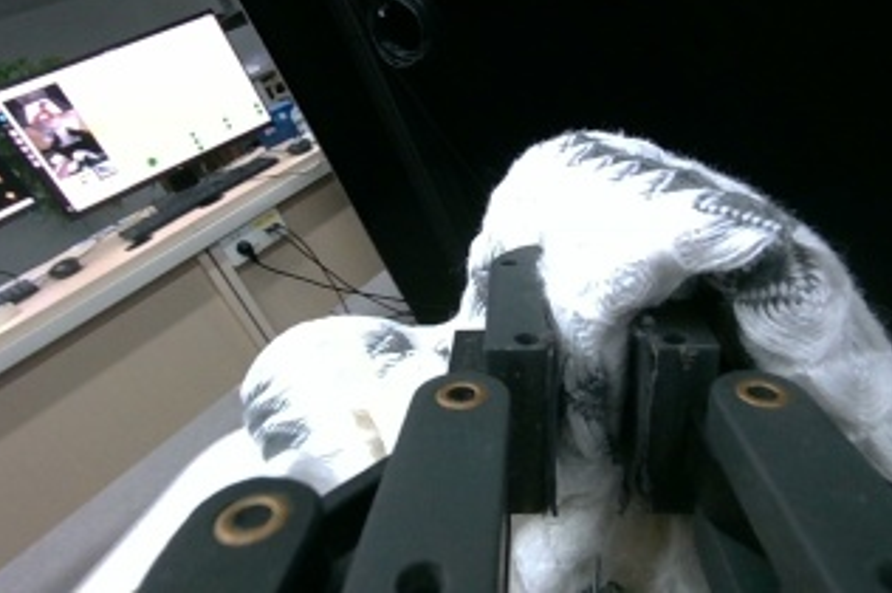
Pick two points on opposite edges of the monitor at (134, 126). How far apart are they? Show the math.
Real size ≈ 35.3 cm
Opposite edges: (103, 52), (157, 179)
Size in the image = √((157 - 103)² + (179 - 52)²) = 138 px
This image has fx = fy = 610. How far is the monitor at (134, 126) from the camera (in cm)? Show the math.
Depth = focal length × real size / size in the image = 610 × 35.3 / 138 = 156.0 cm
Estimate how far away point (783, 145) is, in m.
1.036
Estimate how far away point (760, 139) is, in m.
1.051
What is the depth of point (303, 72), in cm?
133.4
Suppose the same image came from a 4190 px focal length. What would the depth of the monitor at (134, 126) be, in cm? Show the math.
Depth = focal length × real size / size in the image = 4190 × 35.3 / 138 = 1071.8 cm
